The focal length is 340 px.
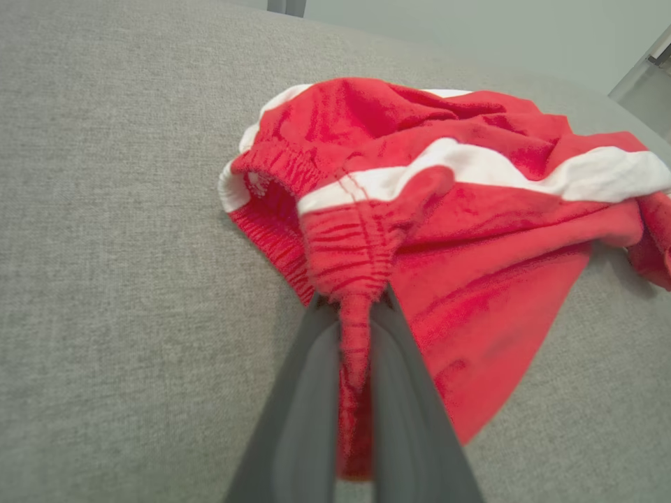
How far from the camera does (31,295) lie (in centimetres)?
11.2

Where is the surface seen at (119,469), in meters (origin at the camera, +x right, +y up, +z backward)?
(-0.062, -0.062, -0.097)

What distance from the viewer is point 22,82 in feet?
0.527

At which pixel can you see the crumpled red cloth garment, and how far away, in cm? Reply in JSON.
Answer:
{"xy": [475, 230], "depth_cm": 13.0}

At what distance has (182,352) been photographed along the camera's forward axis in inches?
4.60

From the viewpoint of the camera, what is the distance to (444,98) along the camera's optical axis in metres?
0.214

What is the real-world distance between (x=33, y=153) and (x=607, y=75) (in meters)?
1.253

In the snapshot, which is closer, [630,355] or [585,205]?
[585,205]

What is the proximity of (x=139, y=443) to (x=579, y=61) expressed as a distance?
45.59 inches

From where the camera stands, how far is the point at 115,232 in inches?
5.15

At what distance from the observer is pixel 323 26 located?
0.313 meters

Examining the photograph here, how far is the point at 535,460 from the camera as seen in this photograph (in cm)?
13.7

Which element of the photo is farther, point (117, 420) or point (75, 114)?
point (75, 114)

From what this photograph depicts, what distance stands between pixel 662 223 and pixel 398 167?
182mm

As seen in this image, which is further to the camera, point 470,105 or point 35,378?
point 470,105

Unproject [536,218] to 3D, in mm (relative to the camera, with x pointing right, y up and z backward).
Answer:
(86, 14, -143)

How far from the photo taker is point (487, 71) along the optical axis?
36.6cm

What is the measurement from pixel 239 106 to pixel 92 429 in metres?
0.165
